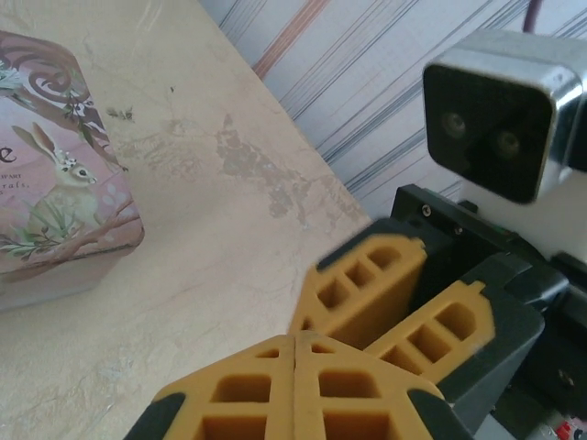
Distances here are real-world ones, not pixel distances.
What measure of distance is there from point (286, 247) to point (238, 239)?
0.077 m

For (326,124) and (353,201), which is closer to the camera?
(353,201)

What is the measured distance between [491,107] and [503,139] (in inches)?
0.41

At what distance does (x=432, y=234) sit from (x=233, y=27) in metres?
0.698

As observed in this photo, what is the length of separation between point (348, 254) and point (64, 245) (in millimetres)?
172

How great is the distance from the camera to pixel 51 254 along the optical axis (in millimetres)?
201

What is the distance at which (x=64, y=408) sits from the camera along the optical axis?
0.784ft

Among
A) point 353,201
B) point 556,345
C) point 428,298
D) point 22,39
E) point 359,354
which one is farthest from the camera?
point 353,201

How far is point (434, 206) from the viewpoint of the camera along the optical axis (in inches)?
5.73

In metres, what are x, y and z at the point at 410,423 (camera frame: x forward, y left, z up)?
(0.054, -0.018, -0.031)

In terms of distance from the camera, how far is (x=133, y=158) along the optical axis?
0.377m

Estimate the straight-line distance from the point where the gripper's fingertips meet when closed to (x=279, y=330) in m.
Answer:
0.315

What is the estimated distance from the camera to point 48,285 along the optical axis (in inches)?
8.93

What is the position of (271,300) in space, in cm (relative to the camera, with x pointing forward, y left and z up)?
(41.0, 2.0, -9.5)

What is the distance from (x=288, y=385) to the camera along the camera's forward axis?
0.065 meters

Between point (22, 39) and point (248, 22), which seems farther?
point (248, 22)

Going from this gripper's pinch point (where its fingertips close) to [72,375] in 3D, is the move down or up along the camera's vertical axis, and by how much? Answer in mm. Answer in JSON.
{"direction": "down", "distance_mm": 78}

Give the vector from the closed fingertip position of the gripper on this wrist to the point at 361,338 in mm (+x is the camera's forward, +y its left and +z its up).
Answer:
(35, -25, -9)

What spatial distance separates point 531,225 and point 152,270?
29.7 cm

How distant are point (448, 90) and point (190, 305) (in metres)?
0.296

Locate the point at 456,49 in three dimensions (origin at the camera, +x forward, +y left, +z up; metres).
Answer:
(0.107, -0.050, 0.051)

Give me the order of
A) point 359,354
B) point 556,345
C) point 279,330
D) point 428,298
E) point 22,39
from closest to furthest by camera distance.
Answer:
point 359,354 → point 556,345 → point 428,298 → point 22,39 → point 279,330

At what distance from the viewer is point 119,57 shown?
43.7 centimetres

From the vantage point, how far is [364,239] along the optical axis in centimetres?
13.6

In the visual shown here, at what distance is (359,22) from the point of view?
0.607 m

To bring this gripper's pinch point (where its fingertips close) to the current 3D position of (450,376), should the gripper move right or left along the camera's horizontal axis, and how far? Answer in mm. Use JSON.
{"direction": "right", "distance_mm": 41}
